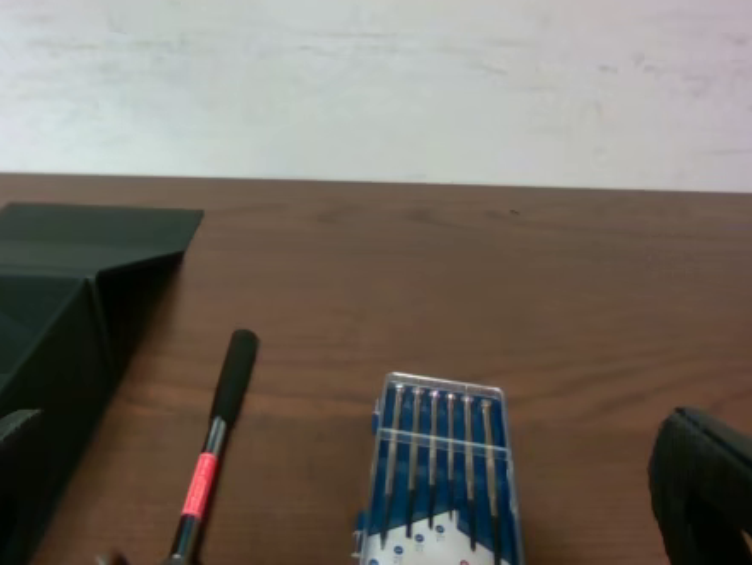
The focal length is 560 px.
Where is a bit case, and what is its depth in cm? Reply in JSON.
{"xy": [437, 514], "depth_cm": 26.8}
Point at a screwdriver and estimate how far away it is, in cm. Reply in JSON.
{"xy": [485, 403], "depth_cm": 32.7}
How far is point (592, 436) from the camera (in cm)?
31.8
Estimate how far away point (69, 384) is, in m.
0.285
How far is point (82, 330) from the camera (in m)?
0.299
